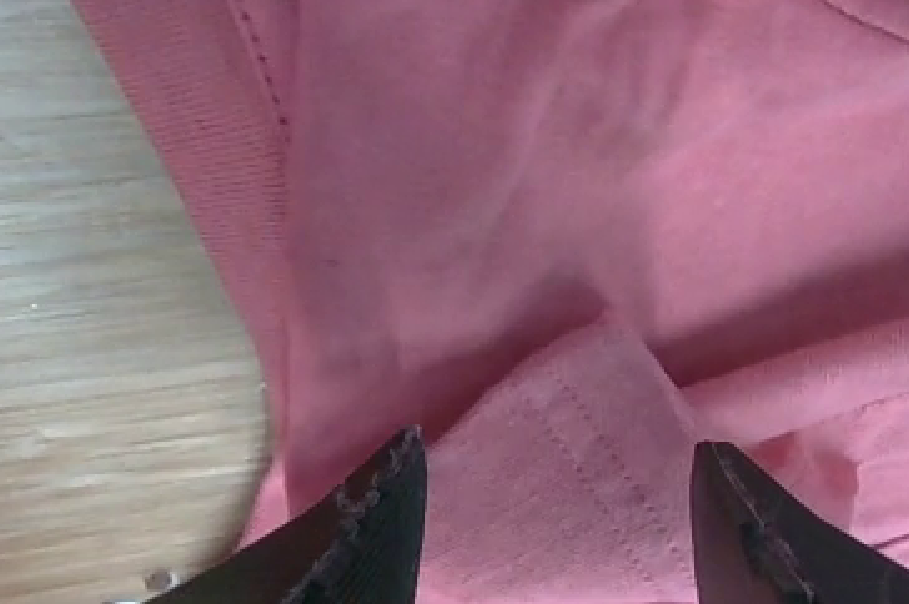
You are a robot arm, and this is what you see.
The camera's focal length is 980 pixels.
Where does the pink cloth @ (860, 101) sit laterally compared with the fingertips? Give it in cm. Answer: Relative to the jaws, the side-to-side position of the pink cloth is 4.5 centimetres right.
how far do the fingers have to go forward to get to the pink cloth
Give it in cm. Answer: Projected onto the approach axis, the distance from the fingertips to the pink cloth comes to 4.0 centimetres.
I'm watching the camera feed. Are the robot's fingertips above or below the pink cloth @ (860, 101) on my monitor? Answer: In the picture, the robot's fingertips are below the pink cloth @ (860, 101).
